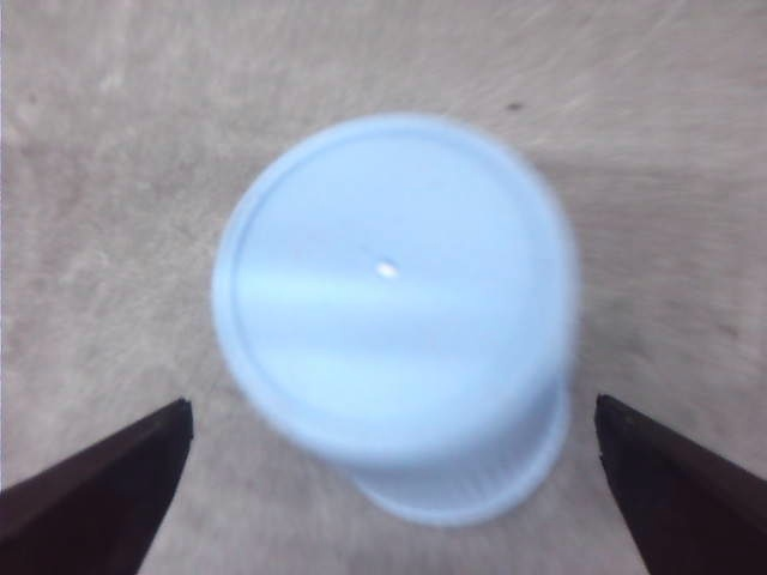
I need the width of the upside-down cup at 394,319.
5.5cm.
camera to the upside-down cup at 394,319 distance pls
8.0cm.
